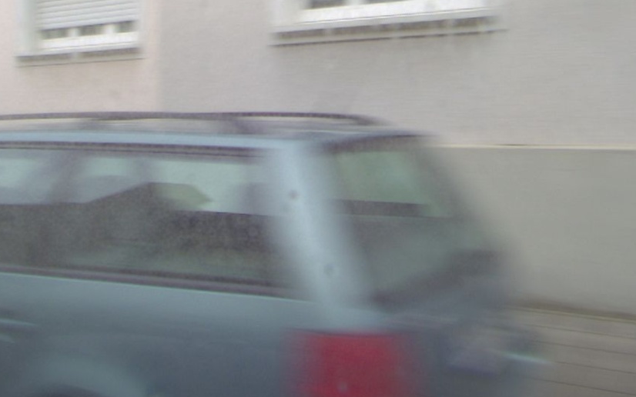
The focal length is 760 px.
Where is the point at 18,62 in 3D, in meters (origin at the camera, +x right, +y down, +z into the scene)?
(-3.45, -1.49, 8.36)

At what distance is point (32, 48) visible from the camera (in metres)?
8.37

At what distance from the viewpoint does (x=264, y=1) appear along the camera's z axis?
6.29 meters

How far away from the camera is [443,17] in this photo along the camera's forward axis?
5.83m

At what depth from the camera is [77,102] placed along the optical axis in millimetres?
7950

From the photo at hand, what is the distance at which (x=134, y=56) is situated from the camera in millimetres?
7527

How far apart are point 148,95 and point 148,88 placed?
70 mm

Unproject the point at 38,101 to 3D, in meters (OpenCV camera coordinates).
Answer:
(-3.16, -1.05, 8.25)

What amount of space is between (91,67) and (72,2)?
0.86 m

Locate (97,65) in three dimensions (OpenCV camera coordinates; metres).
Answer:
(-2.36, -1.36, 7.81)

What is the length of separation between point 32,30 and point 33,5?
0.28m

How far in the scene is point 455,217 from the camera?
2.90 meters

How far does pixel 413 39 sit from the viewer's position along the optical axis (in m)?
5.74

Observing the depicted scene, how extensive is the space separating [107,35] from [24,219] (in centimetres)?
531

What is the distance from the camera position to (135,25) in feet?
25.7

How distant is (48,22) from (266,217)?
244 inches

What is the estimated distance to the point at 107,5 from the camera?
7905 millimetres
